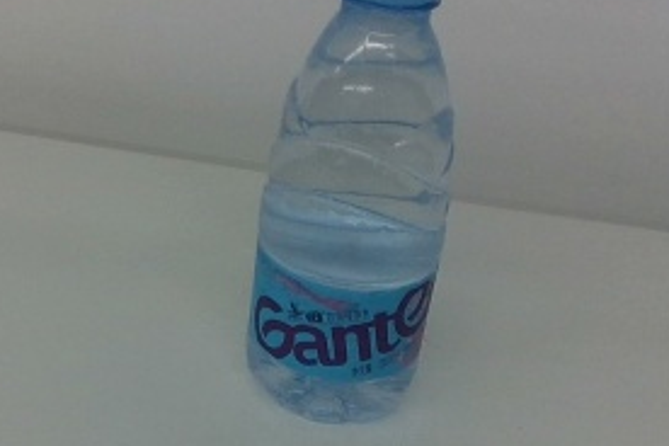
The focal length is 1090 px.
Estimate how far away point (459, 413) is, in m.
0.413
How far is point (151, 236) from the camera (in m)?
0.504
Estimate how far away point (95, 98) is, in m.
0.615
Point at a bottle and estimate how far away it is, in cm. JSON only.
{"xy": [355, 202], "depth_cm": 34.2}
